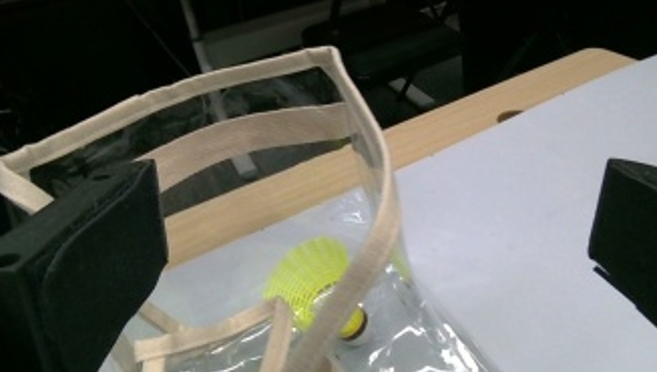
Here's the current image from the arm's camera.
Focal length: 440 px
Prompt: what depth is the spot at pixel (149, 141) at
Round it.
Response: Maybe 0.27 metres.

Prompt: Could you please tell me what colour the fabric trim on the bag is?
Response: The fabric trim on the bag is beige.

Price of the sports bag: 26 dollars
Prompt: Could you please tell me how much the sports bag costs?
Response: The sports bag costs 26 dollars.

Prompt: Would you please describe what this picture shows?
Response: A clear plastic bag with beige edging sits on a white-topped table with a yellow shuttlecock in view, and black gripper jaws are visible on either side.

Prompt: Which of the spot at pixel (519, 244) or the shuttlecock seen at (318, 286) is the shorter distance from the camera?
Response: The nearer one is the shuttlecock seen at (318, 286).

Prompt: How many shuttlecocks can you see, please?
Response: Just one.

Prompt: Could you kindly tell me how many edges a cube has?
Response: Twelve edges.

